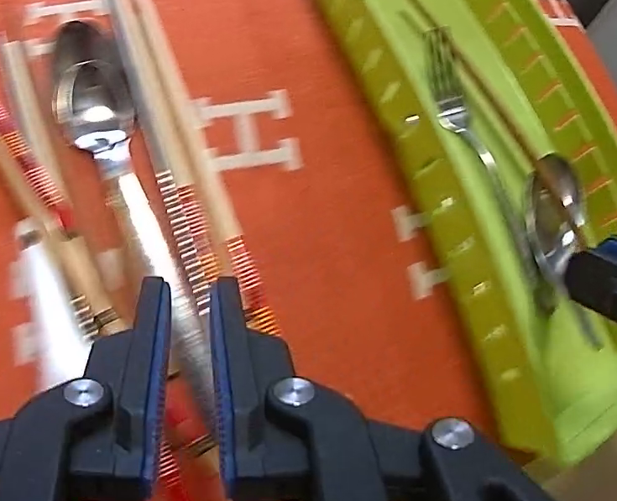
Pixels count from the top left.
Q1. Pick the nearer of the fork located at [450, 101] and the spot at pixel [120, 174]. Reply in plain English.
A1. The nearer to the camera, of the fork located at [450, 101] and the spot at pixel [120, 174], is the spot at pixel [120, 174].

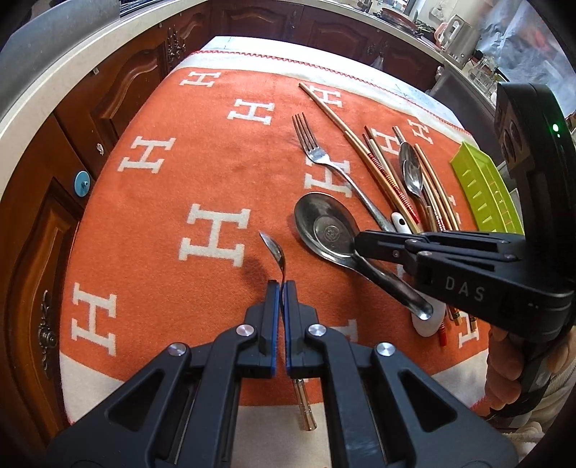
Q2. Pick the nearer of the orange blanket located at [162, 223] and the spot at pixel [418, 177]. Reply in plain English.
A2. The nearer to the camera, of the orange blanket located at [162, 223] and the spot at pixel [418, 177], is the orange blanket located at [162, 223].

